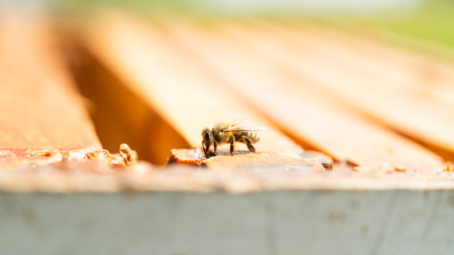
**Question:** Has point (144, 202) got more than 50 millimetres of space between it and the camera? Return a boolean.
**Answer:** True

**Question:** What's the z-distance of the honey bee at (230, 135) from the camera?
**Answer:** I'd say 120 millimetres.

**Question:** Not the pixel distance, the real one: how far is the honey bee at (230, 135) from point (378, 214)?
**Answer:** Looks like 44 millimetres.

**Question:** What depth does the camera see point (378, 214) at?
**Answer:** Estimated at 82 millimetres.

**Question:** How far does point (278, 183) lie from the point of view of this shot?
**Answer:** I'd estimate 77 millimetres.

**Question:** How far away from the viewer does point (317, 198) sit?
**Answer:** Maybe 79 millimetres.

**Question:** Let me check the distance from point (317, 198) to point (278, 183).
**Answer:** About 6 millimetres apart.

